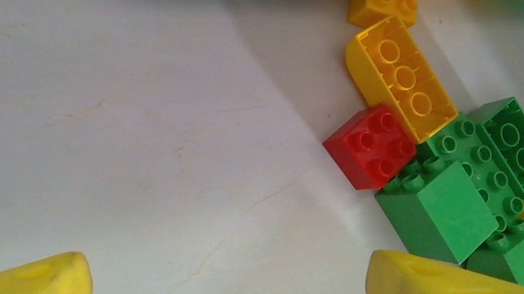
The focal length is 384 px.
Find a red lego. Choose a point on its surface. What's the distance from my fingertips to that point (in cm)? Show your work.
Where the fingertips would meet: pixel (228, 271), depth ≈ 9.4 cm
Red lego: pixel (369, 145), depth ≈ 18.4 cm
Forward = object depth - fingertip depth = 18.4 - 9.4 = 9.0 cm
Right of the fingertips ≈ 7.0 cm
Down from the fingertips ≈ -2.7 cm
Total distance = √(forward² + right² + down²) = √(9.0² + 7.0² + (-2.7)²) = 11.7 cm
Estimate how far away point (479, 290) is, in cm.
7.0
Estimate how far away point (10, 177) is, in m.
0.162
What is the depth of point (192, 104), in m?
0.188
